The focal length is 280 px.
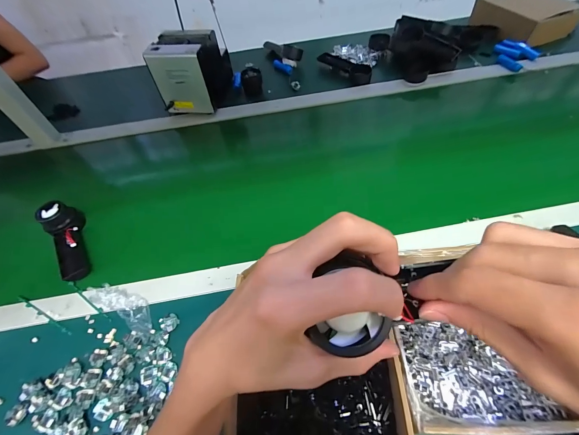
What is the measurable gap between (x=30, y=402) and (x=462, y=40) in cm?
122.3

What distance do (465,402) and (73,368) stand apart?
500 millimetres

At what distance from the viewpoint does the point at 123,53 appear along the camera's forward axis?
5.877ft

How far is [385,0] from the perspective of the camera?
7.016 feet

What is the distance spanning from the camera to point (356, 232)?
13.5 cm

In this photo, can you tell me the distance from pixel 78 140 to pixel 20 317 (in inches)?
18.47

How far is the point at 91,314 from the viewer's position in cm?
44.5

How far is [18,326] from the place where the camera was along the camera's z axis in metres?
0.439

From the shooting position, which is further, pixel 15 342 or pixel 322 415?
pixel 15 342

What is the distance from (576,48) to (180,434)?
48.53 inches

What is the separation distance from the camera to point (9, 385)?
15.40 inches

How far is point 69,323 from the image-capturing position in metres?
0.439

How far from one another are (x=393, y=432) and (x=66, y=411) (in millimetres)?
405

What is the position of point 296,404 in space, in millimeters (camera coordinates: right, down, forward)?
(8, 218, 329)

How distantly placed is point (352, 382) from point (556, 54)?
1.039m

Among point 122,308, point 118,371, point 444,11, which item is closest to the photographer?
point 118,371

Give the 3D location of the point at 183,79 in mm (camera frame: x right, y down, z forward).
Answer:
(-245, -318, 651)

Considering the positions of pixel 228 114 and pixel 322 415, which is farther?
pixel 228 114

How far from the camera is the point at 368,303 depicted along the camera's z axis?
0.113m

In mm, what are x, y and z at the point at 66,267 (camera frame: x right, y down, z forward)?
(-374, 84, 475)

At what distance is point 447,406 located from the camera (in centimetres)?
32.5

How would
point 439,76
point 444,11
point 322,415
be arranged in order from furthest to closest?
point 444,11
point 439,76
point 322,415

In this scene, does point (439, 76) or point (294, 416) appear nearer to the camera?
point (294, 416)
